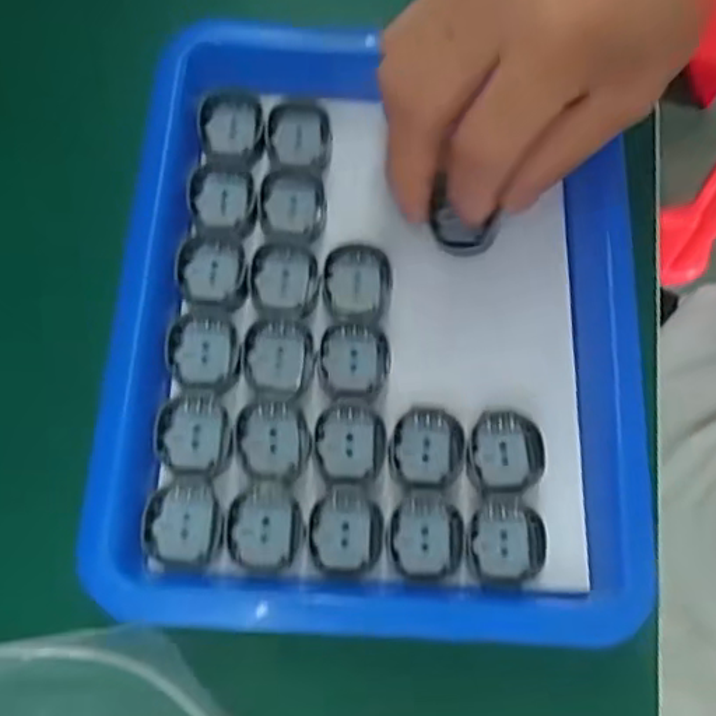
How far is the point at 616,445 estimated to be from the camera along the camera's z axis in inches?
10.71

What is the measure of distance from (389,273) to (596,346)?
7.8cm

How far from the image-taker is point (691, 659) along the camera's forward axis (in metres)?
0.337

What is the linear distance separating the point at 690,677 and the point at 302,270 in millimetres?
238

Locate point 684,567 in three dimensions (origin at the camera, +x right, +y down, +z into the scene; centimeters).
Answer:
(14.5, 9.3, 35.1)

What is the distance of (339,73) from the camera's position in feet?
1.011

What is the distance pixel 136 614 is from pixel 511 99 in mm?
186

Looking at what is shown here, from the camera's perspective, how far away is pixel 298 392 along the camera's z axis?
0.272 m

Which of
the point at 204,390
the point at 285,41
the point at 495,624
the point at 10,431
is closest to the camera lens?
the point at 495,624

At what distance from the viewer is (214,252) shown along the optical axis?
0.285m

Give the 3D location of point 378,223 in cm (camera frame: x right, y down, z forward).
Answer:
(0.8, -5.0, 29.5)

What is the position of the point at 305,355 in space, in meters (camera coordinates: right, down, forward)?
(-0.018, -0.001, 0.275)

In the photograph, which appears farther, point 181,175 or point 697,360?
point 697,360

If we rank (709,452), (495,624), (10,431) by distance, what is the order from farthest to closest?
(10,431)
(709,452)
(495,624)

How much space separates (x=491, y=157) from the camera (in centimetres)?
24.5

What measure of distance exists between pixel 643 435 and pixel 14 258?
44.7 cm

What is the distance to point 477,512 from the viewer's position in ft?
0.847

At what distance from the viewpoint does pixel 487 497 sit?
0.260 metres

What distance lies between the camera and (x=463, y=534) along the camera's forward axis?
25.6cm

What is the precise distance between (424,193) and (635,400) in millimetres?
104

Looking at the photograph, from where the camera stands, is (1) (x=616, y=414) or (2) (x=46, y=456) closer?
(1) (x=616, y=414)

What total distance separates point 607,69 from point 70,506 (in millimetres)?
491

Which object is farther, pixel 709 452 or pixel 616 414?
pixel 709 452
